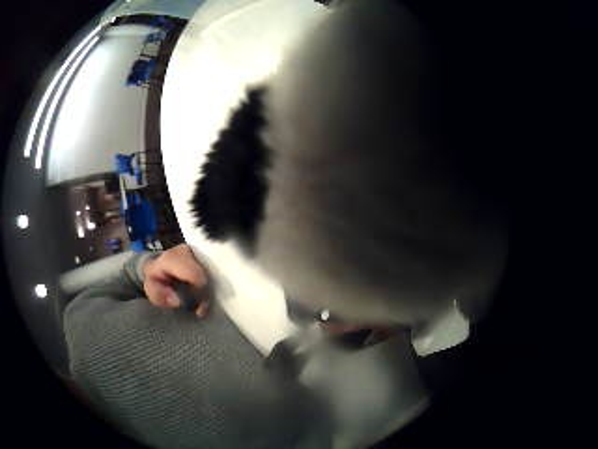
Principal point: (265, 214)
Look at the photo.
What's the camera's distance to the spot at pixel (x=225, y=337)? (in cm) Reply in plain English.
Somewhere near 15.5 cm.
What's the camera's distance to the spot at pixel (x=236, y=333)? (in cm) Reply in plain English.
Somewhere near 16.6 cm.
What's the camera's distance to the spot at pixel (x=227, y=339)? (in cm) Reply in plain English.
Somewhere near 15.4 cm.
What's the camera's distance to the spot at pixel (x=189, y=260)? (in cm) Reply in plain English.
Somewhere near 15.1 cm.
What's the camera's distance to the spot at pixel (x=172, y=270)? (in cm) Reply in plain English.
Somewhere near 14.1 cm.
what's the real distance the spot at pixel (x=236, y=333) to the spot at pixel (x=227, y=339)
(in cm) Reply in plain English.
Around 1.7 cm, point to point.
